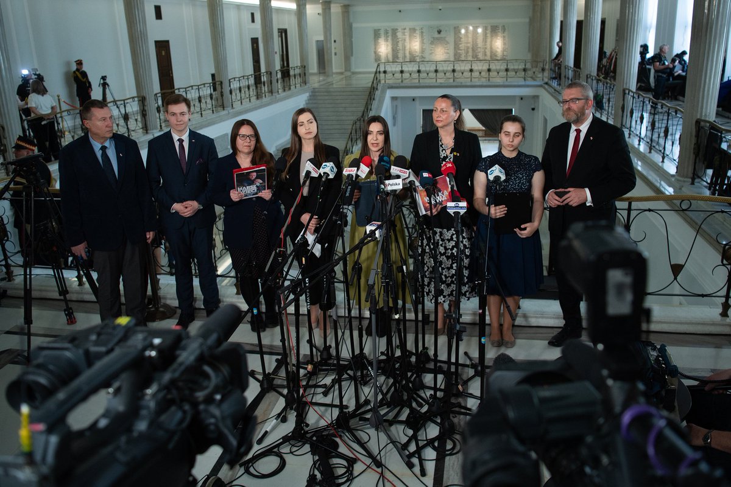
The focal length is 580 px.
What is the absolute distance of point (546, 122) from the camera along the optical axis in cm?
1781

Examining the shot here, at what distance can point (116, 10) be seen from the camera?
1539 cm

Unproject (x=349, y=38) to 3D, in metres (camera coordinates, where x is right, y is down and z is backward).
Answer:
(-0.71, -9.38, -26.58)

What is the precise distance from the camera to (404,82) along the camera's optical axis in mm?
20156

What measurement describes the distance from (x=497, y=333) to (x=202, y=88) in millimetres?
18831

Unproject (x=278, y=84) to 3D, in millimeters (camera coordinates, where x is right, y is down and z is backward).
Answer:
(-3161, -5738, -21000)

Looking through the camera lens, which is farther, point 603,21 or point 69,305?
point 603,21

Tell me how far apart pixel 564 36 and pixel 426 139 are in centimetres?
1381

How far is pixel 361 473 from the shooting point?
2.85m

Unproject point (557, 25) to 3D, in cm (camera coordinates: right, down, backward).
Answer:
(654, -743, -1975)

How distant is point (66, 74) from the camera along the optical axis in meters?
13.6

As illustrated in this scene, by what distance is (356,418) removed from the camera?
10.7 ft

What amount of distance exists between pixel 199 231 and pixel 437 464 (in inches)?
92.9

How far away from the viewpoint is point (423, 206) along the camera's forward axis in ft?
10.0

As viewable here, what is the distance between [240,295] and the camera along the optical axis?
4934 mm

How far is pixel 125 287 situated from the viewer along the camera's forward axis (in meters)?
4.15

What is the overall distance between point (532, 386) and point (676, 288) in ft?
19.7

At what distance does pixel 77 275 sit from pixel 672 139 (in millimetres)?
8283

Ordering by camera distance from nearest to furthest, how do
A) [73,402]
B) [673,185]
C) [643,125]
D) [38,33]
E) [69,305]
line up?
[73,402], [69,305], [673,185], [643,125], [38,33]

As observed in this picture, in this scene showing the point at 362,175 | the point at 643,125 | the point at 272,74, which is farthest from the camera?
the point at 272,74

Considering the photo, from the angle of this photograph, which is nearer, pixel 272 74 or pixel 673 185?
pixel 673 185

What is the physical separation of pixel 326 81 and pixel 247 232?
21193 millimetres

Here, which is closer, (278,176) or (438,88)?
(278,176)
